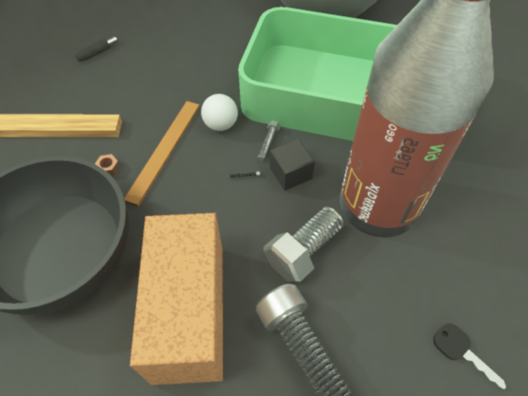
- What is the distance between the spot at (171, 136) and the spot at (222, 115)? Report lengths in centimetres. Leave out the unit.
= 5.1
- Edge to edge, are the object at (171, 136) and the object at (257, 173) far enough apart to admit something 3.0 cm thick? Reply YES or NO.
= YES
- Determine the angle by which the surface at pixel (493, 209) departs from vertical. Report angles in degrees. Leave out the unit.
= 90
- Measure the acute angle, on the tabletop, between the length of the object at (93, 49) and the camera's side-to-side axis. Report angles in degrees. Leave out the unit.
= 41
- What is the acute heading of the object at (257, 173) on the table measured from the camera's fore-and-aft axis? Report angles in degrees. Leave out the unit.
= 85
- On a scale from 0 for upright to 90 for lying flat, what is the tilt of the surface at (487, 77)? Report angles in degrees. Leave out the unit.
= 25
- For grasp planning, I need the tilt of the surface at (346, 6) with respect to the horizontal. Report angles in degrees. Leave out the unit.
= 63
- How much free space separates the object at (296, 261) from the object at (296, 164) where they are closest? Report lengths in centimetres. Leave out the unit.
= 3.6
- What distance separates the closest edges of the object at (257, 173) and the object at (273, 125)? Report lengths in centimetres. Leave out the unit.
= 1.1
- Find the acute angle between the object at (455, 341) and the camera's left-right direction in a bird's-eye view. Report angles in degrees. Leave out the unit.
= 48
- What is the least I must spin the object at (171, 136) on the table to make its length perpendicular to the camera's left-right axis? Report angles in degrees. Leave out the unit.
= 21
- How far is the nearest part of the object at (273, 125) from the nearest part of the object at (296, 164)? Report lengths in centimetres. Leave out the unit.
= 0.8
